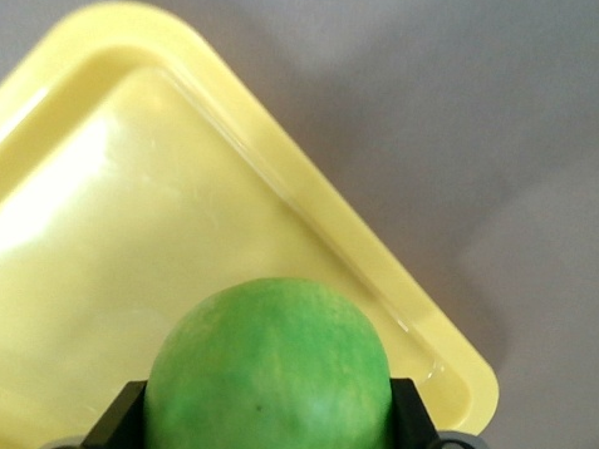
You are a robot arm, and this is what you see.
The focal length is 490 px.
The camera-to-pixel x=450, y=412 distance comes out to 251 mm.
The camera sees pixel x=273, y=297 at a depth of 145 mm.
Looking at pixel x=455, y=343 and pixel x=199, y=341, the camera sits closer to pixel x=199, y=341.
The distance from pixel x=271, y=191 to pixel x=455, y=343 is 107 mm.
